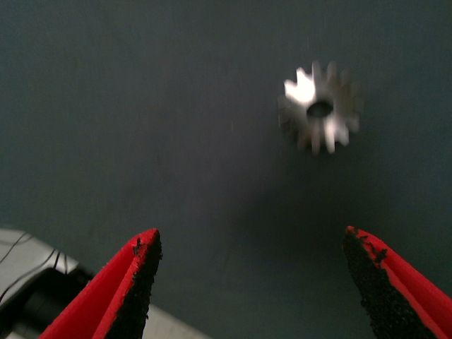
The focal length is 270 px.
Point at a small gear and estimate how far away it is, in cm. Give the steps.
Pixel: (320, 107)
Edges: (296, 78), (348, 140)
Span in pixels = sqrt((348 - 296)**2 + (140 - 78)**2) = 81 px
Physical span ~ 5.8 cm
Depth = focal length * physical span / span in pixels = 270 * 5.8 / 81 = 19.3 cm
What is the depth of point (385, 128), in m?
0.187
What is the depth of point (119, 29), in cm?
19.4
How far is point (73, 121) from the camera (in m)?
0.221
